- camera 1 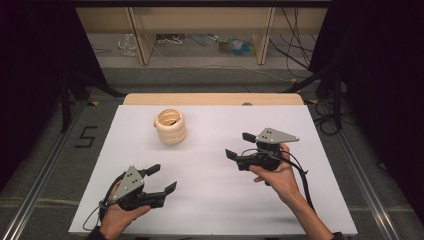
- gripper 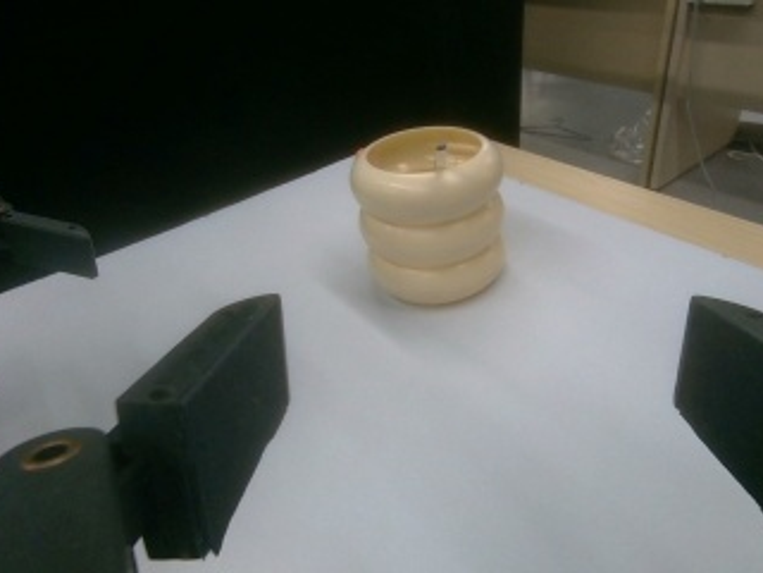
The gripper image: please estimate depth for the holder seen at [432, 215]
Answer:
322 mm
